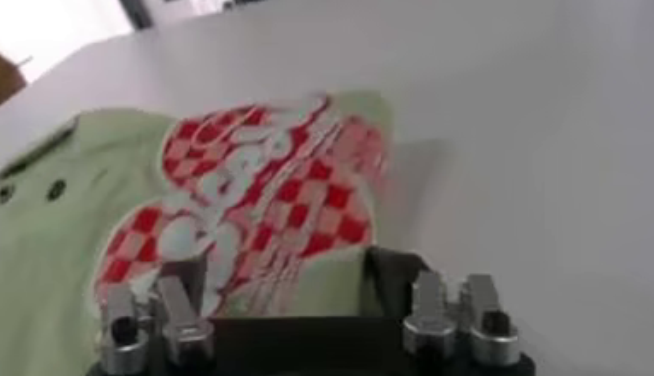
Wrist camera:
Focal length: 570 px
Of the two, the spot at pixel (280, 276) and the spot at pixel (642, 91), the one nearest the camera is the spot at pixel (280, 276).
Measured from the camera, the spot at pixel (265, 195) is 253 millimeters away.
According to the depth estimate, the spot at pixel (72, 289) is 259 millimeters from the camera.
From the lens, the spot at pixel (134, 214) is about 267 millimeters away.
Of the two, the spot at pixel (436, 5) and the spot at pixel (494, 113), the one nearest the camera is the spot at pixel (494, 113).
